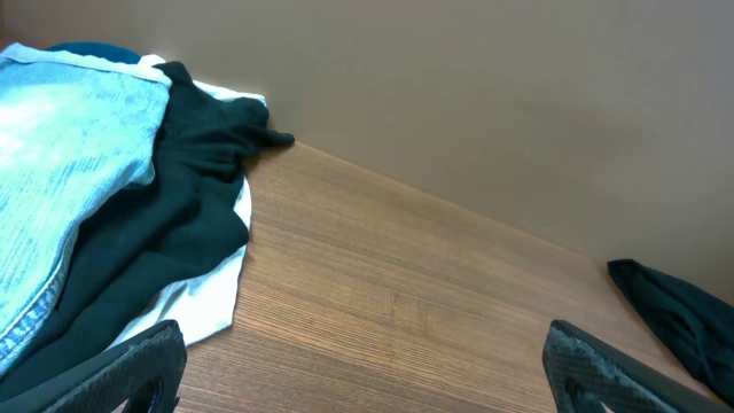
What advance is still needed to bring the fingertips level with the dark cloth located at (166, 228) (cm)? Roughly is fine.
Along the gripper's pointing direction, the dark cloth located at (166, 228) lies ahead of the fingertips by 17 cm.

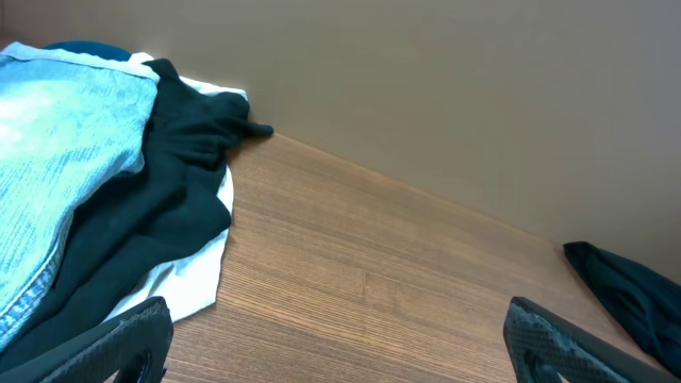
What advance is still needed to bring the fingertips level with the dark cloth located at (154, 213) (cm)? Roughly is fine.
Along the gripper's pointing direction, the dark cloth located at (154, 213) lies ahead of the fingertips by 17 cm.

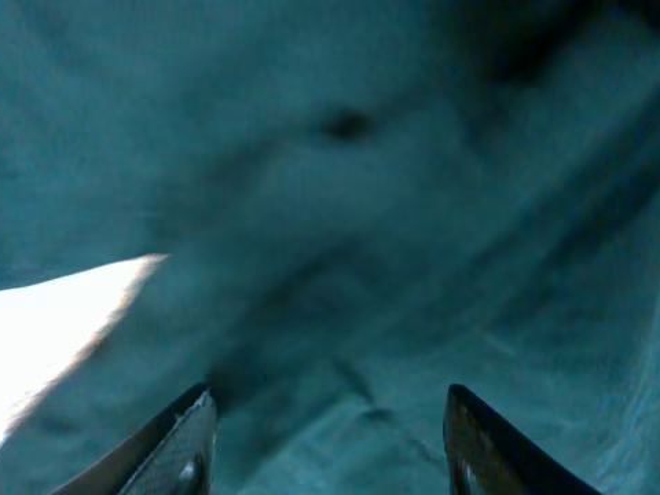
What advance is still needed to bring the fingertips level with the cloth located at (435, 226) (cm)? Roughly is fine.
Along the gripper's pointing direction, the cloth located at (435, 226) lies ahead of the fingertips by 6 cm.

